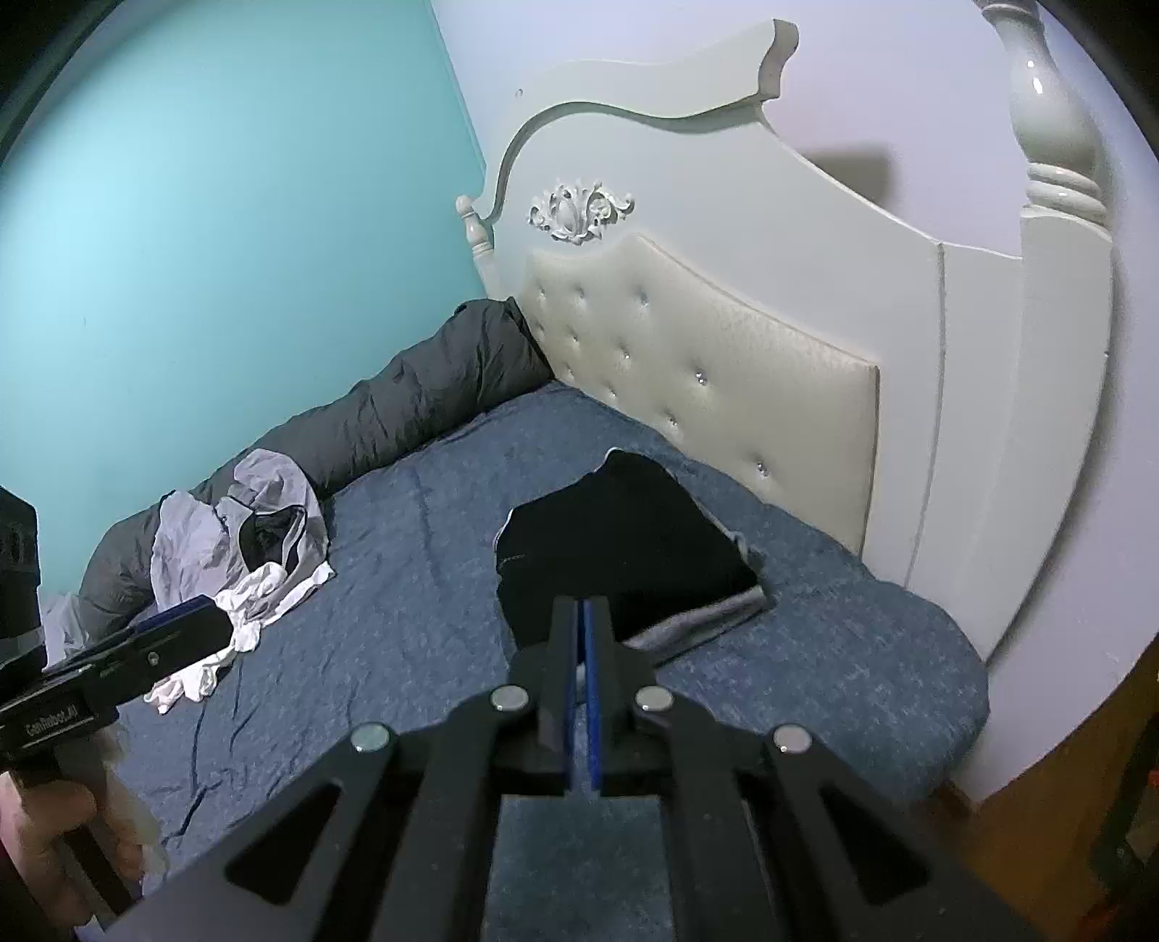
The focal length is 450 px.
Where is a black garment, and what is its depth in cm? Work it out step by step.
Pixel: (625, 535)
Endpoints: (498, 593), (701, 511)
Size in pixels = sqrt((701 - 498)^2 + (593 - 511)^2) = 219 px
True size ≈ 21.2 cm
Distance = focal length * true size / size in pixels = 450 * 21.2 / 219 = 43.6 cm
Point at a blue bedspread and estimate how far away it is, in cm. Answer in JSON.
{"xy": [855, 659], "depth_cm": 30.7}
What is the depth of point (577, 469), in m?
0.727
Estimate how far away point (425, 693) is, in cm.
46.2
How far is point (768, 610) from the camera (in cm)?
38.6
